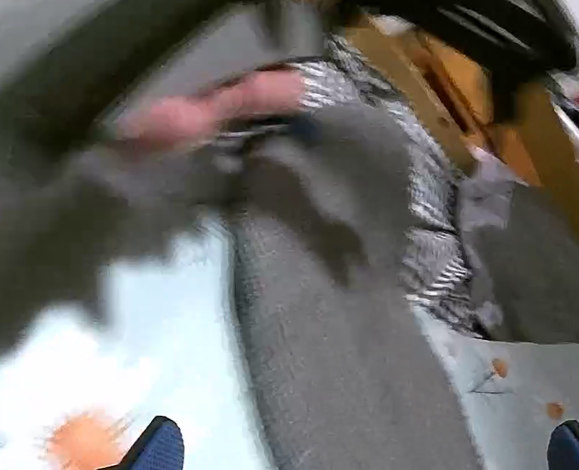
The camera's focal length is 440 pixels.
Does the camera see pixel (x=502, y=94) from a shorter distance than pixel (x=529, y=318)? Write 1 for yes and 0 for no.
1

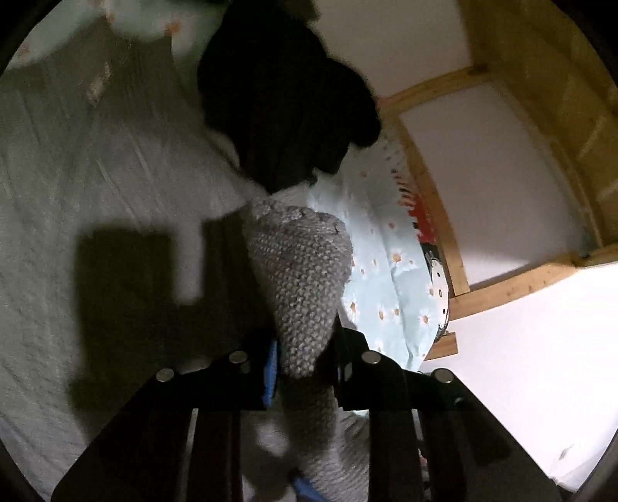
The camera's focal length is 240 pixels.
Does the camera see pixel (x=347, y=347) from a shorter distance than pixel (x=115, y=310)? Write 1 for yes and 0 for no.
1

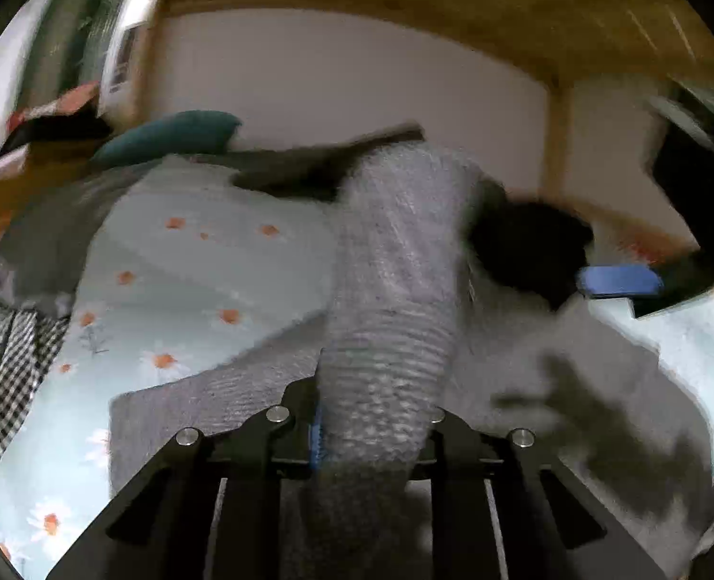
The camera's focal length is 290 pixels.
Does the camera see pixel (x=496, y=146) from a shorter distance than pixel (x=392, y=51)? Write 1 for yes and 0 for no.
0

